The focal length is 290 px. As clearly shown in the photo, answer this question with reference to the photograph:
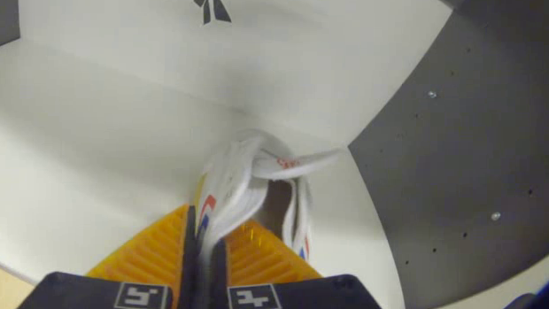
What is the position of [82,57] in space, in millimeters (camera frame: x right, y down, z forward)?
(-242, -133, 280)

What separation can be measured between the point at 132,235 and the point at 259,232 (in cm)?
8.9

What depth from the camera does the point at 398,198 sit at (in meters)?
0.270

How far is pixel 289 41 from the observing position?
10.81 inches

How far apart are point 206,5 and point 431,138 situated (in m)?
0.269

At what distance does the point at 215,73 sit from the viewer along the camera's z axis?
309mm

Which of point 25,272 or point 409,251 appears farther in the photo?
point 409,251

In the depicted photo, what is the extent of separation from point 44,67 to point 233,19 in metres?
0.230

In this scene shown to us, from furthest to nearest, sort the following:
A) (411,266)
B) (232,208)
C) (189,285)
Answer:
(411,266)
(232,208)
(189,285)

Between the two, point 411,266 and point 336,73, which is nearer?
point 411,266

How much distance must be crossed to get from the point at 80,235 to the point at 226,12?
10.11 inches

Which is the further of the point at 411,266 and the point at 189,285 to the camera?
the point at 411,266

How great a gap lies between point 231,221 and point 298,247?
0.151 ft

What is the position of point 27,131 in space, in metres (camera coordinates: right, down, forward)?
(-0.200, -0.010, 0.168)

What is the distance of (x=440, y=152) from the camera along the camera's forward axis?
0.232m

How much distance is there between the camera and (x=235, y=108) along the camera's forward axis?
1.162ft

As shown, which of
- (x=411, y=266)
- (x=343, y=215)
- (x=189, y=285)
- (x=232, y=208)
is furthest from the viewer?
(x=343, y=215)

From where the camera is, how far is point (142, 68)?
0.300 meters

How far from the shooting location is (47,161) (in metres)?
0.164

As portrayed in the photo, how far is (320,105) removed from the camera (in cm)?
34.9

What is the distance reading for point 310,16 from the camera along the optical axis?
25.0 centimetres

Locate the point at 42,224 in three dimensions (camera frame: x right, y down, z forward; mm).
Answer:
(-138, 61, 130)

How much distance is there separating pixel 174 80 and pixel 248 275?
0.947 feet
